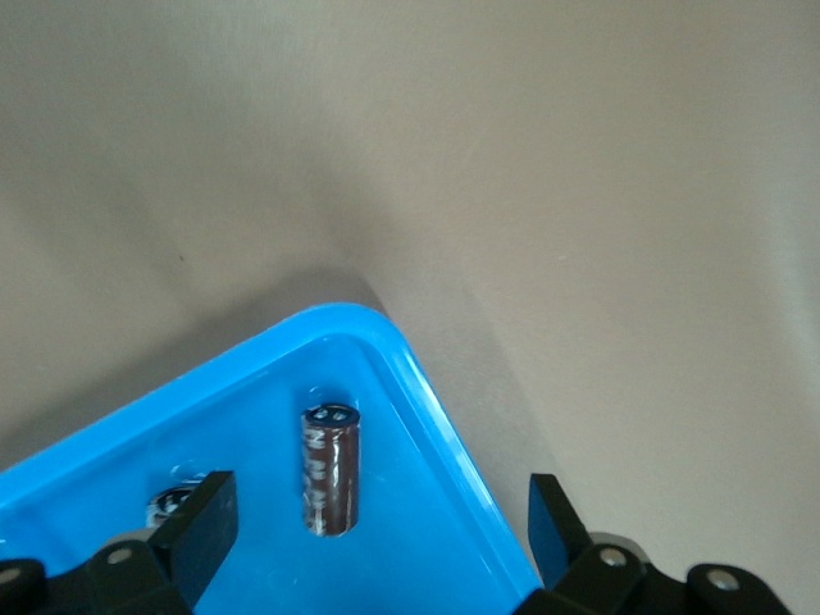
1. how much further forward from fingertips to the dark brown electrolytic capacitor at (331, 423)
About 8 cm along the axis.
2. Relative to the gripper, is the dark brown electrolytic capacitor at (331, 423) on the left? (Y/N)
Y
